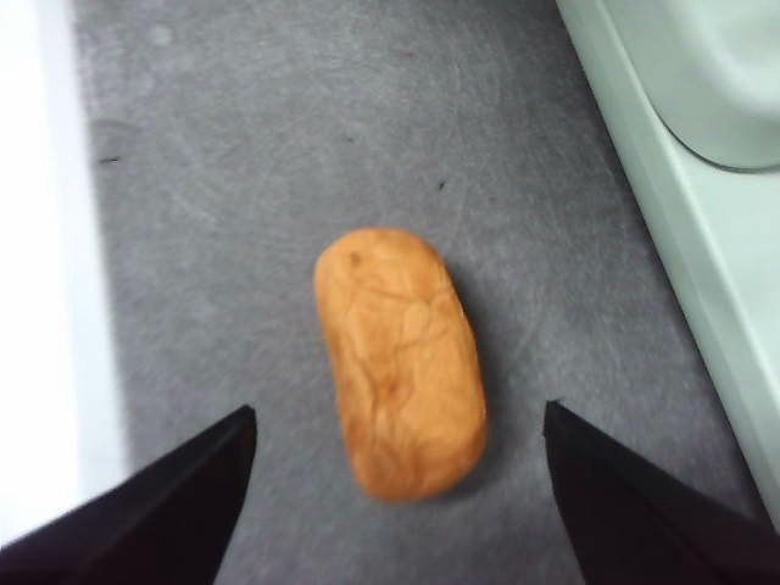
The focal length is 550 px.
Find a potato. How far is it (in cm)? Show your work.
Pixel: (399, 338)
Edges: (376, 228), (429, 495)
Size in the image = √((429 − 376)² + (495 − 228)²) = 272 px
Actual size ≈ 9.0 cm
Distance = focal length × actual size / size in the image = 550 × 9.0 / 272 = 18.2 cm
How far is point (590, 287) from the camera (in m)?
0.228
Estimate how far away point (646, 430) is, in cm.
21.1
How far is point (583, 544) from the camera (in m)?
0.102
